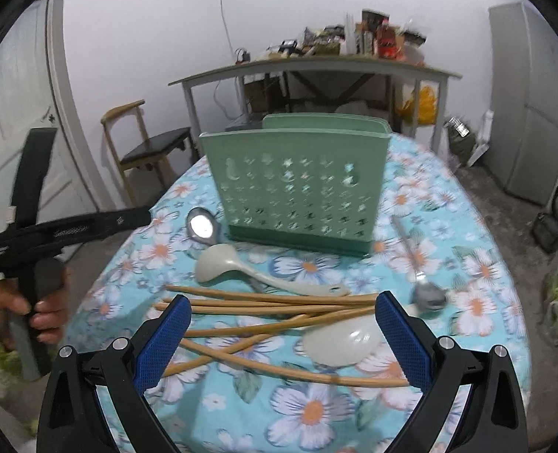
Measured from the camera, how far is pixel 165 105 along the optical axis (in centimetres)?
134.8

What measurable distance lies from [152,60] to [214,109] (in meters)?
0.83

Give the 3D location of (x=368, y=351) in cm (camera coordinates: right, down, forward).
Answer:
(7.4, 10.4, 15.8)

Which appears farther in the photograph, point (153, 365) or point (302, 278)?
point (302, 278)

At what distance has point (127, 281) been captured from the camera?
241 millimetres

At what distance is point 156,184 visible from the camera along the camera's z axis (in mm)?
1468

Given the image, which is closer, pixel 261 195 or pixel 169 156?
pixel 261 195

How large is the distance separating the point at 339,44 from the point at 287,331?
119.4cm

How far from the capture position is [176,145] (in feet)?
3.58

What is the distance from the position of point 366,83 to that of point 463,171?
3.437 ft

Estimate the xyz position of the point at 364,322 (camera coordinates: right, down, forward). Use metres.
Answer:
(0.076, 0.085, 0.179)

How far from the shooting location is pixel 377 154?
166 mm

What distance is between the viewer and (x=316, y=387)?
14.2cm

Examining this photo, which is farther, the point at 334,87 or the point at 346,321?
the point at 334,87

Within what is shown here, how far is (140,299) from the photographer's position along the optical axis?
22.0cm

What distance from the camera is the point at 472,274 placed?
0.614 ft

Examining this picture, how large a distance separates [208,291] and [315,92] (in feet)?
5.77
